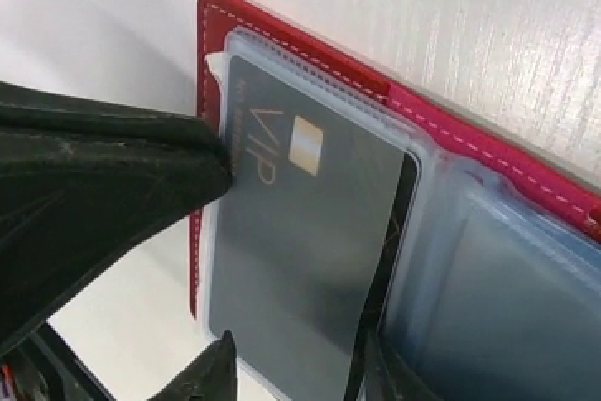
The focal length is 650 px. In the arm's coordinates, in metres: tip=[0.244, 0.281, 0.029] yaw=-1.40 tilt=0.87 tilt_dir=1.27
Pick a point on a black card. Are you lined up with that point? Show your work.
Black card: at (313, 214)
Where the gripper would land if lowered straight down: (326, 340)
Error right in the image ≈ -0.004 m
Error up in the image ≈ 0.032 m
Image right, in the arm's axes = (cos(yaw), sin(yaw)) = (cos(-1.40), sin(-1.40)) = (0.170, -0.985)
Image up, in the arm's axes = (-sin(yaw), cos(yaw)) = (0.985, 0.170)
Move = error right × image right + error up × image up = -0.004 × (0.170, -0.985) + 0.032 × (0.985, 0.170) = (0.031, 0.009) m
New position = tip + move = (0.244, 0.281) + (0.031, 0.009) = (0.275, 0.290) m
Distance to move = √(0.031² + 0.009²) = 0.032 m
Lined up (within 0.02 m)? 0.032 ≥ 0.02, so no
